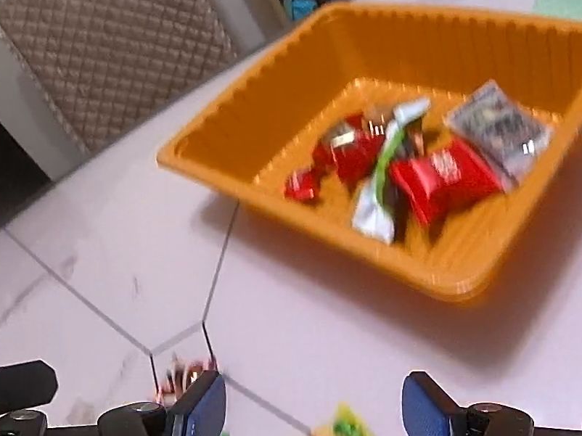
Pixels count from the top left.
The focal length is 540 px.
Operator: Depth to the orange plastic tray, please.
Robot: roughly 46 cm
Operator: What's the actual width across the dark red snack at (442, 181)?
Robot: roughly 4 cm
